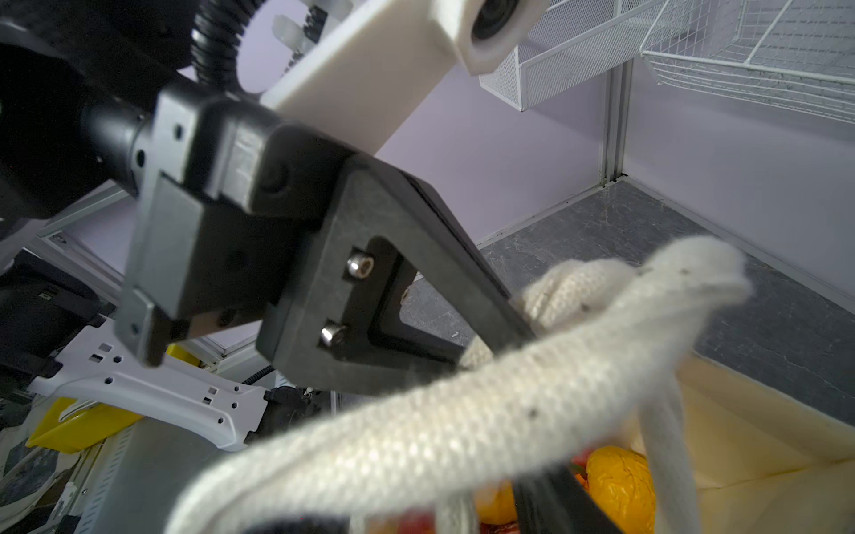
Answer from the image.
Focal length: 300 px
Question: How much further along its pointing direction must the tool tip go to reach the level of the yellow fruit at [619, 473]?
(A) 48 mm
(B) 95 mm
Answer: B

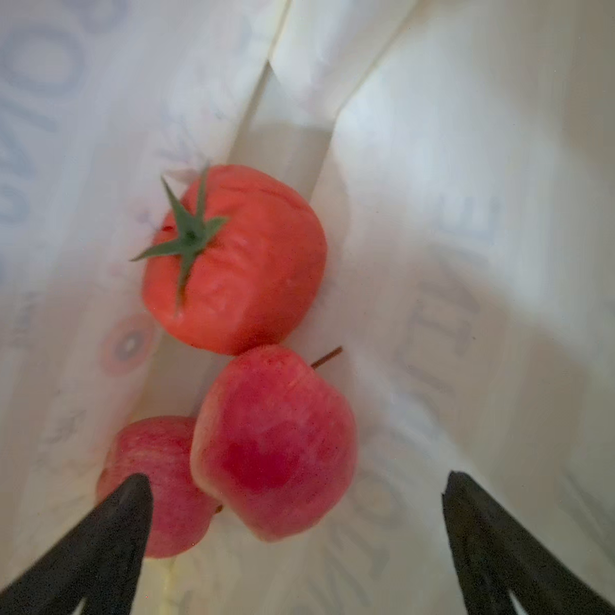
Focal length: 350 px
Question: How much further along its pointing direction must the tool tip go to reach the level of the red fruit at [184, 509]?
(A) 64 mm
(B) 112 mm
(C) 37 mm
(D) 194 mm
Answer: C

